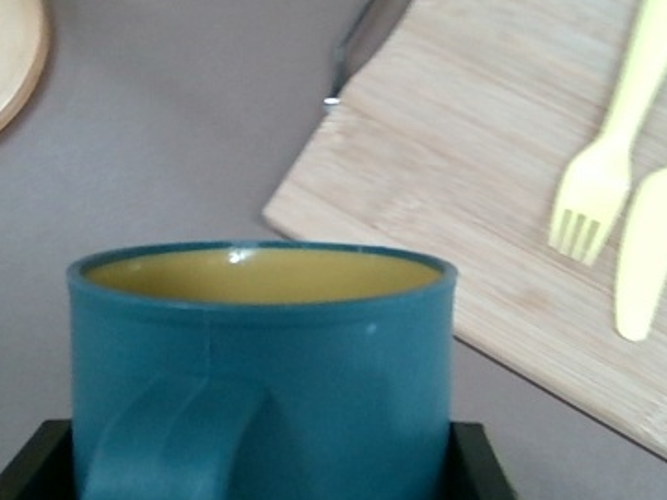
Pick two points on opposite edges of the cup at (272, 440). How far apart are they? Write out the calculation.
Actual size ≈ 6.7 cm
Edges: (75, 440), (447, 440)
Apparent size = 447 - 75 = 372 px
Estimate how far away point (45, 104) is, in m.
0.38
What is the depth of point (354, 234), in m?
0.32
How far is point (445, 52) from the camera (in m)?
0.34
